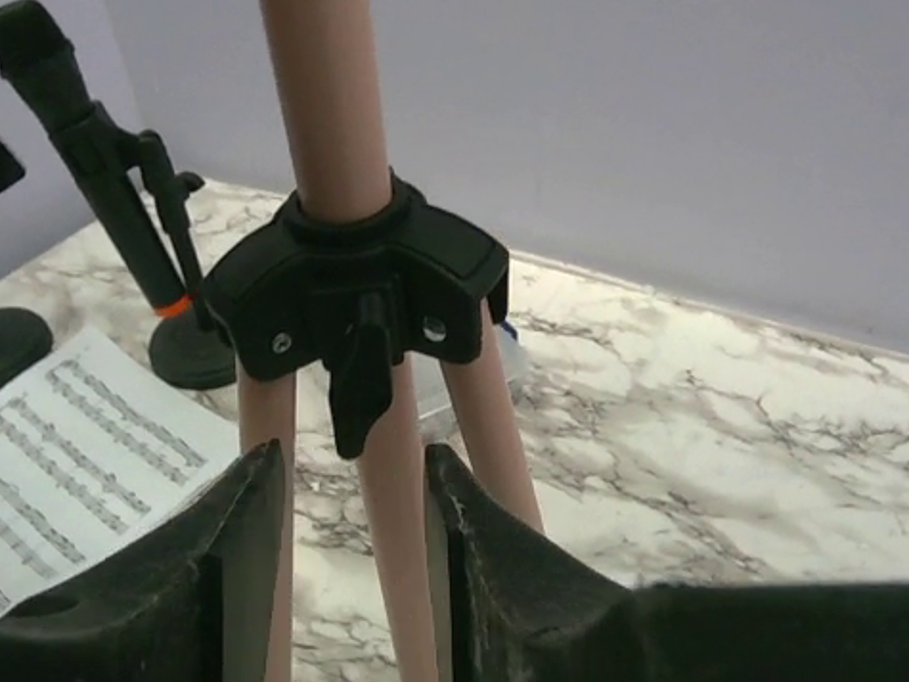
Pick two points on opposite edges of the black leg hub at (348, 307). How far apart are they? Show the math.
Actual size ≈ 5.1 cm
Edges: (267, 380), (453, 215)
Apparent size = sqrt((453 - 267)^2 + (380 - 215)^2) = 249 px
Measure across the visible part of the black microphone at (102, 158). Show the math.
Actual size ≈ 22.6 cm
Edges: (4, 6), (184, 286)
Apparent size = sqrt((184 - 4)^2 + (286 - 6)^2) = 333 px
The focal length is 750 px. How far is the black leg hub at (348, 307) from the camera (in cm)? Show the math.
Distance = focal length * actual size / apparent size = 750 * 5.1 / 249 = 15.4 cm
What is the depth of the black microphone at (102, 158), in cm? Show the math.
Distance = focal length * actual size / apparent size = 750 * 22.6 / 333 = 50.9 cm
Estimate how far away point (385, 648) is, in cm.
42.3
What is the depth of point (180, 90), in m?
0.849
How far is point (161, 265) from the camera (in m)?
0.580
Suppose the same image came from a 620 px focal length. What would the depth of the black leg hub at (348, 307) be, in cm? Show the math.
Distance = focal length * actual size / apparent size = 620 * 5.1 / 249 = 12.7 cm
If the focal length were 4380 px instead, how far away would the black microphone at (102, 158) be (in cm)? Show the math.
Distance = focal length * actual size / apparent size = 4380 * 22.6 / 333 = 297.3 cm
